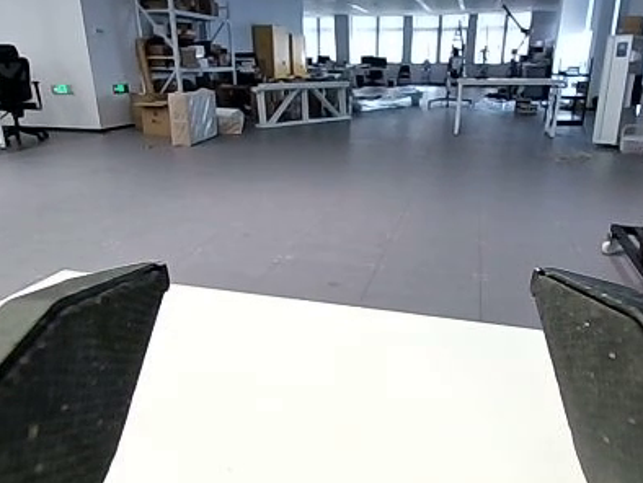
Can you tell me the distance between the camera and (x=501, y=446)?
0.932ft

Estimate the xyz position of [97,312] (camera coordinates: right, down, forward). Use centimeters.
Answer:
(-3.3, 1.1, 7.7)

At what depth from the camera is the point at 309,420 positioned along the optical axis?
31.4cm

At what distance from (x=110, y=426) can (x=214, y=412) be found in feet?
0.853

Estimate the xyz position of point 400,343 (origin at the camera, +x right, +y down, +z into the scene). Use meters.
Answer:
(0.063, 0.081, 0.391)

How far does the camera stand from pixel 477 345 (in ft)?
1.257

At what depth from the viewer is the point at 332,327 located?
1.364ft

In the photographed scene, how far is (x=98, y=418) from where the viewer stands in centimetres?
7.7

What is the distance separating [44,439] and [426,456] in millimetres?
255

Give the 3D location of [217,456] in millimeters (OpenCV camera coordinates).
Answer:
(-59, 123, 290)

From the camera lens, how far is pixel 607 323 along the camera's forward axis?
0.070 meters

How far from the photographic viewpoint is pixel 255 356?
0.381 metres

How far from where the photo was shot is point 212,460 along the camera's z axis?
0.287m

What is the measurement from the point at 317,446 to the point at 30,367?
0.831 ft

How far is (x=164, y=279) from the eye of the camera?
0.326 feet
